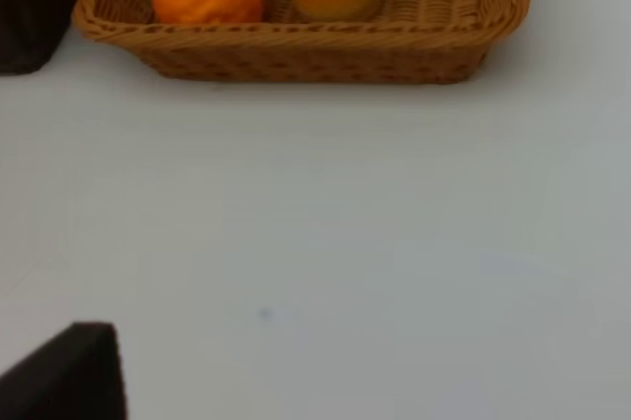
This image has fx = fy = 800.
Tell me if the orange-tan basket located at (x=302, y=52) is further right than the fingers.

Nope.

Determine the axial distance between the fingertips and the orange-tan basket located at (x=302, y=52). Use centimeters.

The orange-tan basket located at (x=302, y=52) lies ahead of the gripper tips, along the gripper axis, by 40.4 cm.

